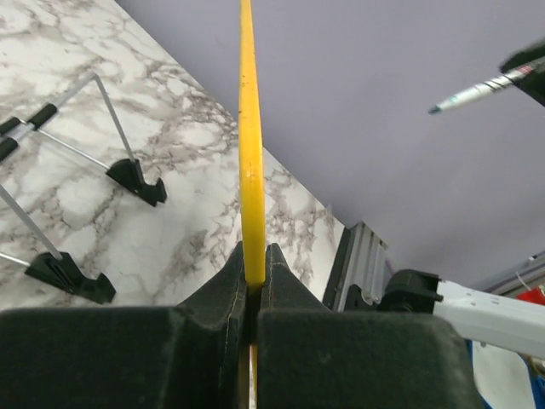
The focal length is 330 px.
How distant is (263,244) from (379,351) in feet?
0.19

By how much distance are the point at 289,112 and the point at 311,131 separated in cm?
6.1

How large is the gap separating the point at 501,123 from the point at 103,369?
2.364ft

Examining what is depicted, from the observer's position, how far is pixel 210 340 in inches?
1.70

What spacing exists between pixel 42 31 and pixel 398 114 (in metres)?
0.60

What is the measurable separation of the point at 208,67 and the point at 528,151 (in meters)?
0.64

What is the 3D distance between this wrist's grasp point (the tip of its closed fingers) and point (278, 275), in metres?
0.05

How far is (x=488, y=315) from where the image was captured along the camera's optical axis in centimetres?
39.7

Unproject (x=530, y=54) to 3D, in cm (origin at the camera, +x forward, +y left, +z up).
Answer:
(22.3, -17.3, 10.4)

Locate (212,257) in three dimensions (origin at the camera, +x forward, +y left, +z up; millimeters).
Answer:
(436, 81, -64)

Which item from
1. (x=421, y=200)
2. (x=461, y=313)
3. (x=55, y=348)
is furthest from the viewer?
(x=421, y=200)

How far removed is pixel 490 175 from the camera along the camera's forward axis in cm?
63.6

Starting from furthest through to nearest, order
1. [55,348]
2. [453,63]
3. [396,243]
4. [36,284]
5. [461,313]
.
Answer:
[396,243], [453,63], [461,313], [36,284], [55,348]

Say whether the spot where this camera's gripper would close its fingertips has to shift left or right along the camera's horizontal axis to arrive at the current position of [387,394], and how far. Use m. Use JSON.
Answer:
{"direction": "right", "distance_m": 0.016}

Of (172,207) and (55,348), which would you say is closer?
(55,348)

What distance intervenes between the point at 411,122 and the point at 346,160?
0.486 ft

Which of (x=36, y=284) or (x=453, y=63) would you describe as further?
(x=453, y=63)

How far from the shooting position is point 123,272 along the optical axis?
1.135ft

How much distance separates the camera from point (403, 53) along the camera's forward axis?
1.926 feet

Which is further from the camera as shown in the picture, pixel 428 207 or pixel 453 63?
pixel 428 207

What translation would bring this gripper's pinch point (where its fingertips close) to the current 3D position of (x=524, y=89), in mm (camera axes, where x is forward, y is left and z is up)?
(73, -174, 99)

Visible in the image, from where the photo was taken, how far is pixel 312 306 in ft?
0.26

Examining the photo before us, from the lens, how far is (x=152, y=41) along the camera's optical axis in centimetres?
66.0

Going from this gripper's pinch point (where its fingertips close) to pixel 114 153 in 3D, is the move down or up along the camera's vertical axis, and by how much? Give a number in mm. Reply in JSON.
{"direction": "up", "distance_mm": 90}

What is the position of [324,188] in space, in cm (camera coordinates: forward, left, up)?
(76.0, -11.2, 4.5)

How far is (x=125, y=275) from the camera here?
34.5 centimetres

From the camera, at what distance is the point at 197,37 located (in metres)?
0.69
